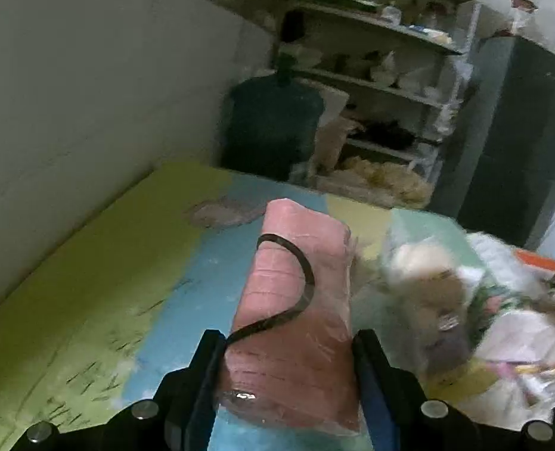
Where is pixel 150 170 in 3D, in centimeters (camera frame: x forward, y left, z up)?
(51.9, 18.9, 8.3)

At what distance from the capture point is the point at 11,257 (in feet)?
0.751

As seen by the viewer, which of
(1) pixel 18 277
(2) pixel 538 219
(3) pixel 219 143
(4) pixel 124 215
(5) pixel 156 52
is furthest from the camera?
(2) pixel 538 219

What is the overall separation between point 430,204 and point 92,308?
7.850ft

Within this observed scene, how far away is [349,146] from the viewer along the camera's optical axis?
2.025 metres

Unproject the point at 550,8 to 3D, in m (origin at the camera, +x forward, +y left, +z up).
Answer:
(1.733, -1.933, 1.613)

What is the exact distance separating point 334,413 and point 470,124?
225.3 cm

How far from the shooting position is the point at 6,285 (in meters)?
0.223

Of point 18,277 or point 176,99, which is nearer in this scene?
point 18,277

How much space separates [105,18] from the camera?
0.282 meters

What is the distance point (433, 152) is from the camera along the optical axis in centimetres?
203.3

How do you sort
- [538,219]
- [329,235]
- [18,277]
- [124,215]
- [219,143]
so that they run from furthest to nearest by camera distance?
1. [538,219]
2. [219,143]
3. [124,215]
4. [18,277]
5. [329,235]

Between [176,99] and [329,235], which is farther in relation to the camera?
[176,99]

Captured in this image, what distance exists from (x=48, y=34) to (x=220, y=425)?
0.969 ft

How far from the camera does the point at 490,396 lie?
17.3 centimetres

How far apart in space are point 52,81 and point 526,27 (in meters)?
2.515

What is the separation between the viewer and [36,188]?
0.827ft

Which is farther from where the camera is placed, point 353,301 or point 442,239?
point 442,239

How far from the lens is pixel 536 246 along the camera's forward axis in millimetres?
2012

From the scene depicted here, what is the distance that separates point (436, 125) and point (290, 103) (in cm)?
130.9

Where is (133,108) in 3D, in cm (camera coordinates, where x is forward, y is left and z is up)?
(40.9, 17.7, 14.4)

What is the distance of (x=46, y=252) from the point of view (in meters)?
0.280

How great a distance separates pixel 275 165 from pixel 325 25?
1.388 metres
